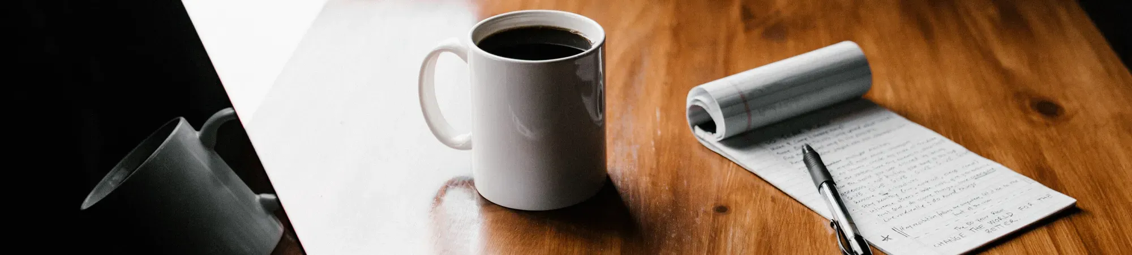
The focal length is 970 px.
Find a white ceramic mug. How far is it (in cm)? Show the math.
Pixel: (530, 114)
Endpoints: (496, 17), (559, 207)
Apparent span = √((559 - 496)² + (207 - 17)²) = 200 px
Actual span ≈ 11.3 cm
Distance from the camera = focal length × actual span / apparent span = 970 × 11.3 / 200 = 54.8 cm
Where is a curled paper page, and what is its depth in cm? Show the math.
Pixel: (777, 90)
Endpoints: (689, 118), (866, 63)
Apparent span = √((866 - 689)² + (118 - 63)²) = 185 px
Actual span ≈ 13.2 cm
Distance from the camera = focal length × actual span / apparent span = 970 × 13.2 / 185 = 69.2 cm
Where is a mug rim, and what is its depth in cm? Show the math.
Pixel: (517, 12)
Endpoints: (466, 37), (604, 35)
Apparent span = √((604 - 466)² + (37 - 35)²) = 138 px
Actual span ≈ 7.6 cm
Distance from the camera = focal length × actual span / apparent span = 970 × 7.6 / 138 = 53.4 cm
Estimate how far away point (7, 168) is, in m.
0.31
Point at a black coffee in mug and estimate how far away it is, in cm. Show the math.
Pixel: (534, 43)
Endpoints: (475, 44), (590, 43)
Apparent span = √((590 - 475)² + (44 - 43)²) = 115 px
Actual span ≈ 6.5 cm
Distance from the camera = focal length × actual span / apparent span = 970 × 6.5 / 115 = 54.8 cm
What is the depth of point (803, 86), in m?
0.70
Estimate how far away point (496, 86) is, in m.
0.53
